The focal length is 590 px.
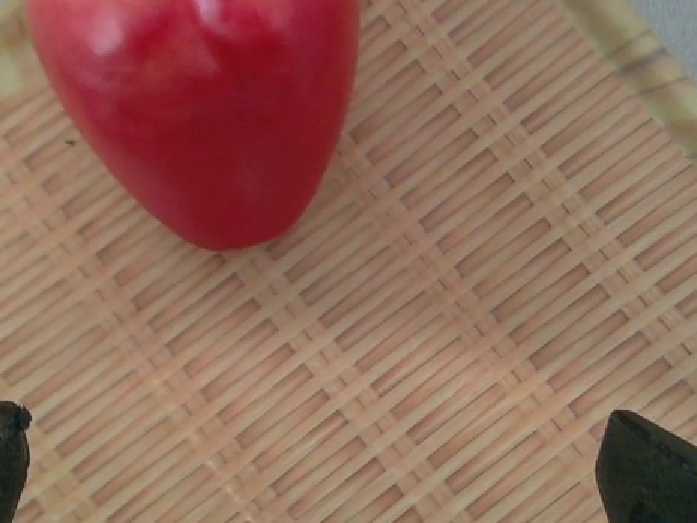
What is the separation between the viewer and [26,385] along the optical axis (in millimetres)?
127

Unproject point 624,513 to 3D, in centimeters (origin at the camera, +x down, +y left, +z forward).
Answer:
(3.7, -4.0, 9.1)

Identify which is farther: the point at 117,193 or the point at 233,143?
the point at 117,193

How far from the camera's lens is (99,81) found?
0.303 ft

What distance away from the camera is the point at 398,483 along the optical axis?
0.134m

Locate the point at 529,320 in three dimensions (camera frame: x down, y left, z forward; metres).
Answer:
(0.013, -0.041, 0.138)

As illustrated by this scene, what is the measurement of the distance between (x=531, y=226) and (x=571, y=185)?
13 millimetres

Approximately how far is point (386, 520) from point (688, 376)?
73 mm

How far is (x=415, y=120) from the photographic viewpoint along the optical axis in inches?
5.44

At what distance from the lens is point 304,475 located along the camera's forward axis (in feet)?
0.437

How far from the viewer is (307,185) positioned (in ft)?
0.391

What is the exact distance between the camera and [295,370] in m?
0.135

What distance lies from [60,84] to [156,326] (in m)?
0.058

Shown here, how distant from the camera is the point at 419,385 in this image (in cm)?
13.7

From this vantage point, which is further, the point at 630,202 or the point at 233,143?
the point at 630,202

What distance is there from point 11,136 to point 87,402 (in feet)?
0.204

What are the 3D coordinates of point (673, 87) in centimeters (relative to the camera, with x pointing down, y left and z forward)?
(-3.7, -6.9, 12.9)

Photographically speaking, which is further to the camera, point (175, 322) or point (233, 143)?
point (175, 322)

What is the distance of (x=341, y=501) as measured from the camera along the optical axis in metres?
0.133

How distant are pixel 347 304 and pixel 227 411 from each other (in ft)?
0.119
